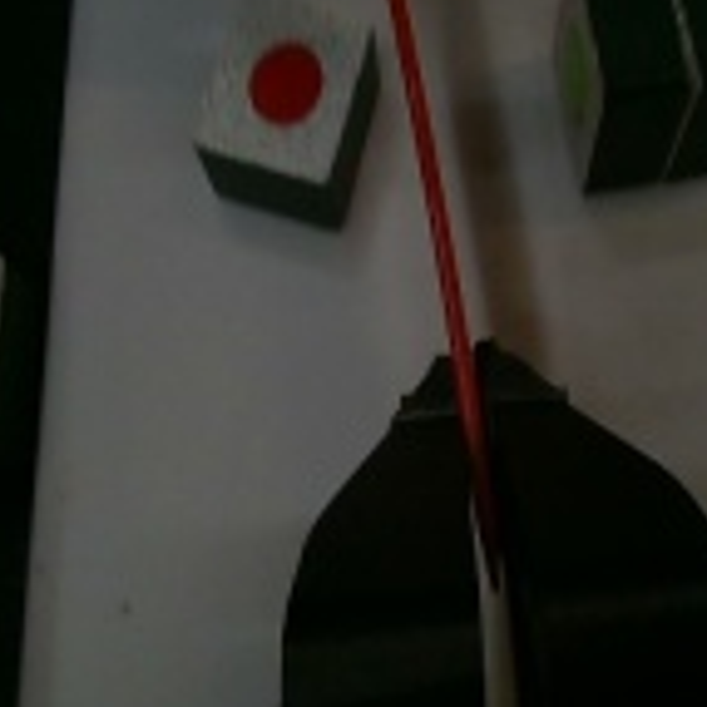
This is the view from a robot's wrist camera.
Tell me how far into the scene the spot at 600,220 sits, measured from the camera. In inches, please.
7.4 in
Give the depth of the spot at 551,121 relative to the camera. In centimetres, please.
19.6 cm
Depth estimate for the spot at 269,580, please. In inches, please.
6.9 in
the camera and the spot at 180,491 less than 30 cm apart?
yes
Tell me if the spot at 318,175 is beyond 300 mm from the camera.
no
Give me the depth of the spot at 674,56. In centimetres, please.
15.5 cm
